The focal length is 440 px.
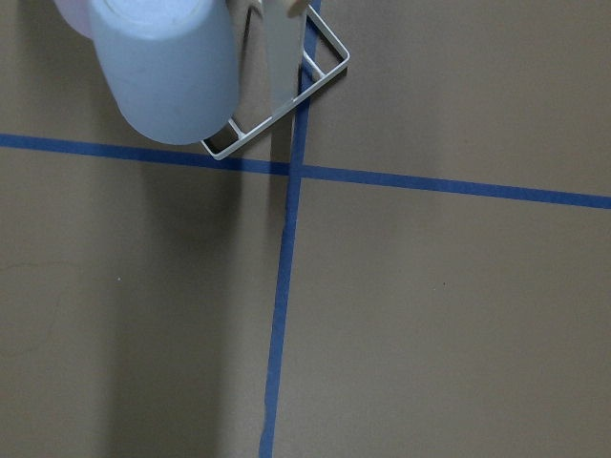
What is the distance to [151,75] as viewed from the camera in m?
0.206

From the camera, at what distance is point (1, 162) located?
0.337m

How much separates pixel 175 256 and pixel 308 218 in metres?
0.108

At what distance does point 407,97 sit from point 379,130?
3.5cm

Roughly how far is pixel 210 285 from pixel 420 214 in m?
0.175

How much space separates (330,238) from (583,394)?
24.0 centimetres

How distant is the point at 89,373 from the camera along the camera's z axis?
1.097ft

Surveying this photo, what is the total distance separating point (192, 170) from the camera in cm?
34.4

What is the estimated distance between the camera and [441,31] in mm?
357

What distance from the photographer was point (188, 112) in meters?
0.241

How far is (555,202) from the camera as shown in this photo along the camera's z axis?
1.172 feet

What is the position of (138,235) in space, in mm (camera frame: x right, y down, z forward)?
(-129, 6, 340)

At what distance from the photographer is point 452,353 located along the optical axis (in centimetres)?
34.8

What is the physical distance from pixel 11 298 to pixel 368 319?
273mm

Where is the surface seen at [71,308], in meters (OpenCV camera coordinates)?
(-0.179, 0.062, 0.336)

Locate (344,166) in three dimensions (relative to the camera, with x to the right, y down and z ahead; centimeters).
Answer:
(3.1, -4.8, 35.0)

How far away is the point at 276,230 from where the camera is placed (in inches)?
13.59

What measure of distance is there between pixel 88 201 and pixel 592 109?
41.2cm
